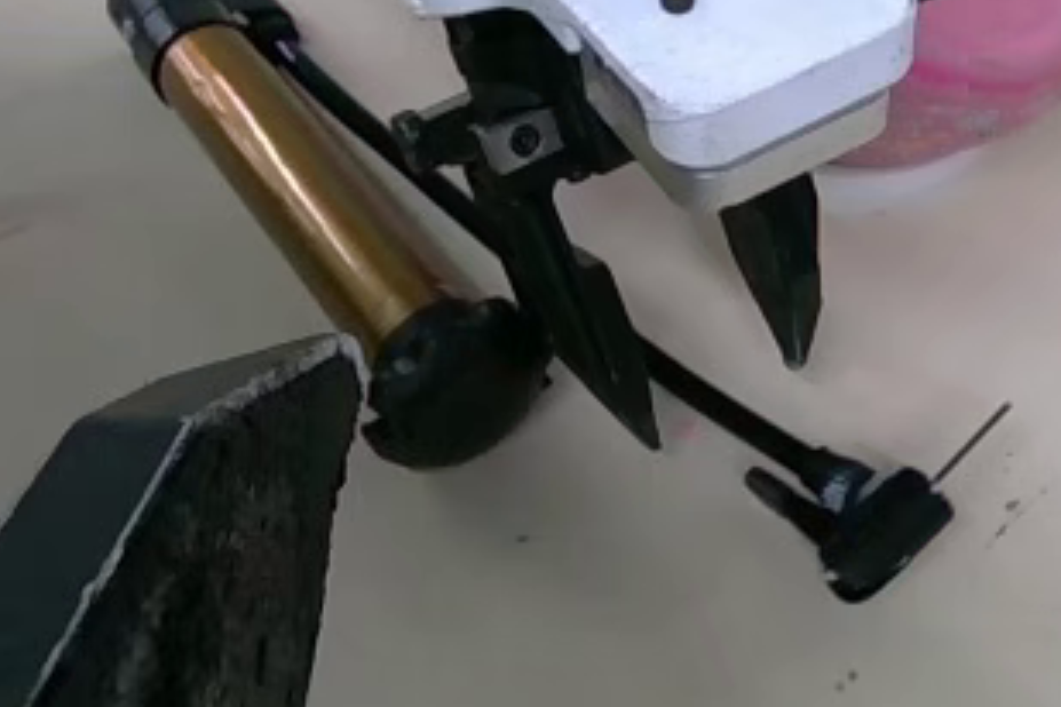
Looking at the gold cylinder, how wide is it, in m? Roughly is fine.

0.03 meters

